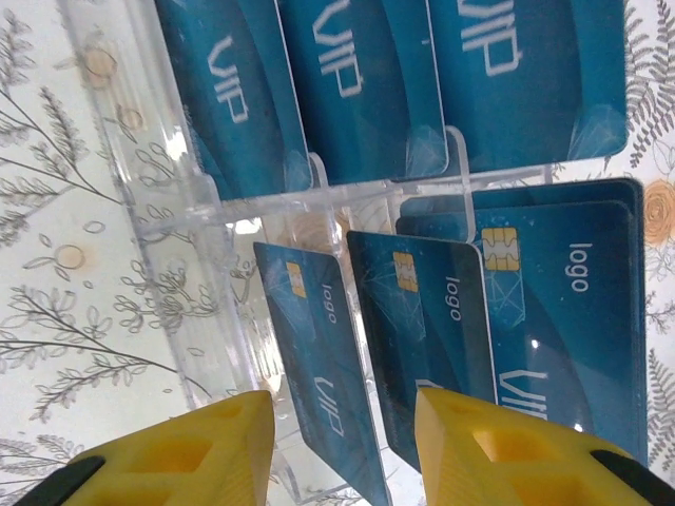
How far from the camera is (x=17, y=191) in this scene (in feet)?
0.461

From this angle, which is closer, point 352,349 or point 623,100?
point 623,100

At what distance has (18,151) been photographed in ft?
0.455

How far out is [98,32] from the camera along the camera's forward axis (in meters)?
0.141

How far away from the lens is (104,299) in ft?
0.510

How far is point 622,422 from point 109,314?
16.9 cm

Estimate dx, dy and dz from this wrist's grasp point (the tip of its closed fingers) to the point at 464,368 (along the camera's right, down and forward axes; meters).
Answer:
(0.030, -0.006, 0.011)

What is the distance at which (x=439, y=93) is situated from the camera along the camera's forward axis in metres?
0.089

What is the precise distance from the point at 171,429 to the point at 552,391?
9.0cm

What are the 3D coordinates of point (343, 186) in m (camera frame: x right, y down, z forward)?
(0.001, -0.018, 0.110)

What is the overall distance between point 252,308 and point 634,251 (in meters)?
0.136

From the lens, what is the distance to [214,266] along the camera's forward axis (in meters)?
0.167

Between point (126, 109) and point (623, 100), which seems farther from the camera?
point (126, 109)

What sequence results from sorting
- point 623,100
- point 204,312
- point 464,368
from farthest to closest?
point 204,312 → point 464,368 → point 623,100

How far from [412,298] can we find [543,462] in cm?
5.6

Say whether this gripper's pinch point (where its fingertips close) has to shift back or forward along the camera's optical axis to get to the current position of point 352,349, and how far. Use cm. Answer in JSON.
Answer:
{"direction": "forward", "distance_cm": 1.9}

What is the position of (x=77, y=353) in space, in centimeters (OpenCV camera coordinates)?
(-10.0, 3.8, 15.5)

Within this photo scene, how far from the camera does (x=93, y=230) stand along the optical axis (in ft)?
0.493

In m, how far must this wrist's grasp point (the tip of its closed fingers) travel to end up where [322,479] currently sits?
0.133

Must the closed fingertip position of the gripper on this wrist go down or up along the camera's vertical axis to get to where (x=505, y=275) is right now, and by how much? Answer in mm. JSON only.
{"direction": "up", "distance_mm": 30}

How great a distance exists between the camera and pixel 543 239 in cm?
9.5

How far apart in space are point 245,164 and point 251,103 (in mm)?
17

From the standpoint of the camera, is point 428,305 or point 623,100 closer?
point 623,100

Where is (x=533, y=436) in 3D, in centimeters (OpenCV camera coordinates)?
(3.3, 3.1, 6.9)

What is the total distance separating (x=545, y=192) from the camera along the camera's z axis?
3.67 inches

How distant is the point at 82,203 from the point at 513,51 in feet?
0.479

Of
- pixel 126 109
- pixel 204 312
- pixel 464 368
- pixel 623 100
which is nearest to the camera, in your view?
pixel 623 100
